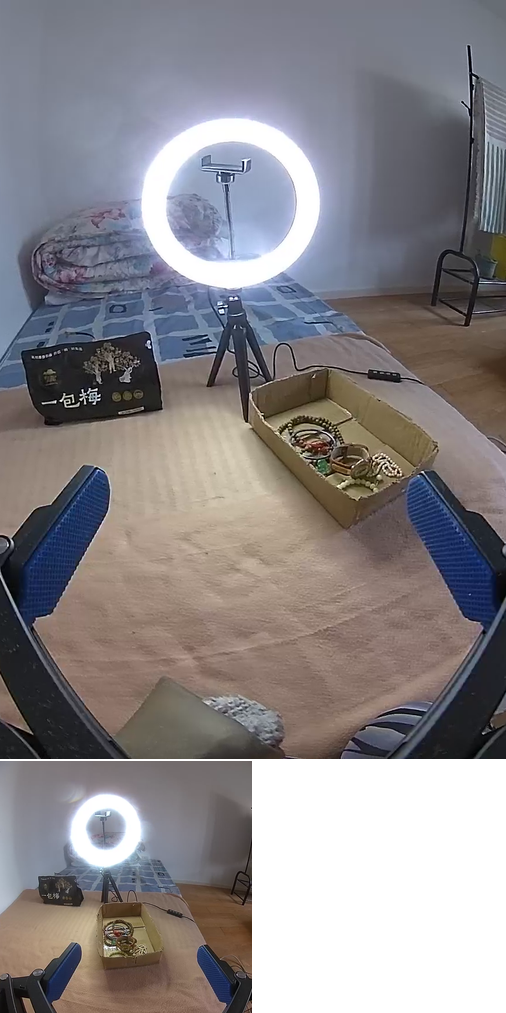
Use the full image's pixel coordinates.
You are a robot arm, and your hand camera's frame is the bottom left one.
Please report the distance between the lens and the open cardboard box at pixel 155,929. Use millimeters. The distance from the camera to the open cardboard box at pixel 155,929 is 405 mm.
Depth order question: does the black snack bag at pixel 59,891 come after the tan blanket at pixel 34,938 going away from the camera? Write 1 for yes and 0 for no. 1
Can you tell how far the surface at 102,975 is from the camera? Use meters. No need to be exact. From the lens, the surface at 102,975 is about 0.31 m away.
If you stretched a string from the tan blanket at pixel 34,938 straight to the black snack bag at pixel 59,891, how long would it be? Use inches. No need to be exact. From the tan blanket at pixel 34,938 to the black snack bag at pixel 59,891 it is 10 in.
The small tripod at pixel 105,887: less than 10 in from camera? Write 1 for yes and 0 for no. 0
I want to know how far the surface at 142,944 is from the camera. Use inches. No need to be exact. The surface at 142,944 has a depth from the camera of 16 in.
